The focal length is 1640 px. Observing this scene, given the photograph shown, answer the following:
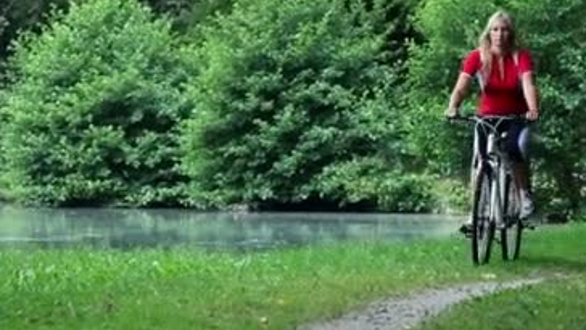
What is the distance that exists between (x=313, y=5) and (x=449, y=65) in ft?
45.3

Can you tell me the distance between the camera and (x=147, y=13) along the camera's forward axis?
56.4 m

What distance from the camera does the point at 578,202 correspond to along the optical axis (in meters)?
32.6

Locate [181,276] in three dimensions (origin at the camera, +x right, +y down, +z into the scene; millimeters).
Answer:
(-917, 911, 13459)

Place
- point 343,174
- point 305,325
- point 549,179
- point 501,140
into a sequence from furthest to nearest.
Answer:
point 343,174 → point 549,179 → point 501,140 → point 305,325

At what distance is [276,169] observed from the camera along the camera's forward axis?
47.0m

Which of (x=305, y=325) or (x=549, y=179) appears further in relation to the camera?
(x=549, y=179)

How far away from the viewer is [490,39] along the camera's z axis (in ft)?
44.1

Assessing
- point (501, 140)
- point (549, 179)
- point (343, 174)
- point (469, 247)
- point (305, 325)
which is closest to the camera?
point (305, 325)

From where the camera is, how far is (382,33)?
5071 centimetres

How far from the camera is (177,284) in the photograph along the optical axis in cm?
1244

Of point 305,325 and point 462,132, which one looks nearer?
point 305,325

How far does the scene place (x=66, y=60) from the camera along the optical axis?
54400 millimetres

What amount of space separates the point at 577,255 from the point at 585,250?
65cm

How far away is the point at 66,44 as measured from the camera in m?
55.0

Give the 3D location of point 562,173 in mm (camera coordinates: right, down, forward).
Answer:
(5350, 159, 32722)

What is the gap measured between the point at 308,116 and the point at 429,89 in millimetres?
11885

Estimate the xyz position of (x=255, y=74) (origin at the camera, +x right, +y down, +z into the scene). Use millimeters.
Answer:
(-1103, -2630, 47861)

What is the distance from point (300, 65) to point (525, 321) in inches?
1526

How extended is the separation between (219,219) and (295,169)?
5.39m

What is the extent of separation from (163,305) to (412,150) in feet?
87.1

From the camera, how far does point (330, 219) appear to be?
4146 centimetres

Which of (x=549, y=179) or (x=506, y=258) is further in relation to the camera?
(x=549, y=179)
